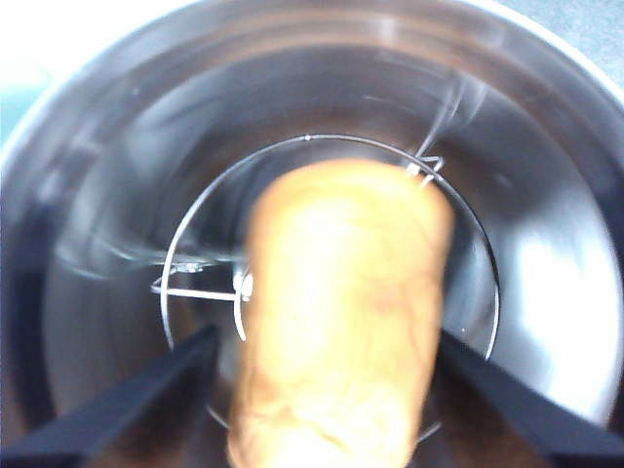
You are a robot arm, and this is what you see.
To shove the shiny steamer toward the middle of the image, which side of it do you press on, right or left? right
Tap the orange-brown potato on its left side, camera view. Does the orange-brown potato end up closer or farther, relative to the shiny steamer? closer
If the image is covered over from the bottom upward, is the orange-brown potato hidden before the shiny steamer? yes
